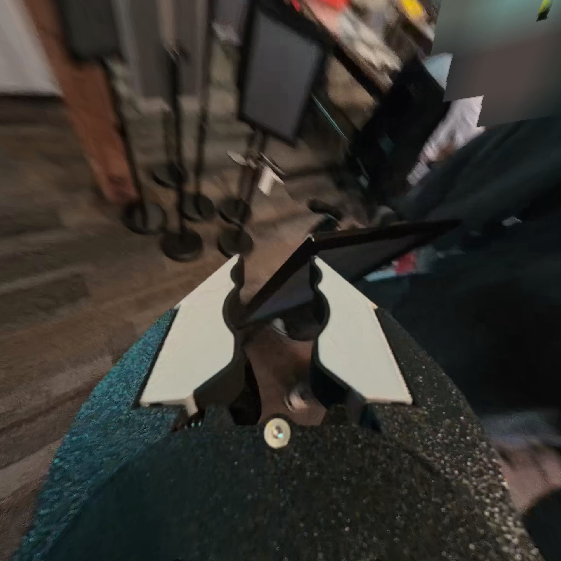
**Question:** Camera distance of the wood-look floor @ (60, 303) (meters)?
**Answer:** Approx. 1.145m.

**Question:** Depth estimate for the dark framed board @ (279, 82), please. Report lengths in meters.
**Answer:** Approx. 0.775m.

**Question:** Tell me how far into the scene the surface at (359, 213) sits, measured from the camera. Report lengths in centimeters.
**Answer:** Approx. 220.9cm.

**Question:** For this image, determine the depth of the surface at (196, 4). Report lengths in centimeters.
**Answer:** Approx. 64.1cm.

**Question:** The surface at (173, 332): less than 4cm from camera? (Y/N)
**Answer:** N.

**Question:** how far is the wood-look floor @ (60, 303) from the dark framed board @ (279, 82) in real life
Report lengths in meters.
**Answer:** Approx. 1.362m.

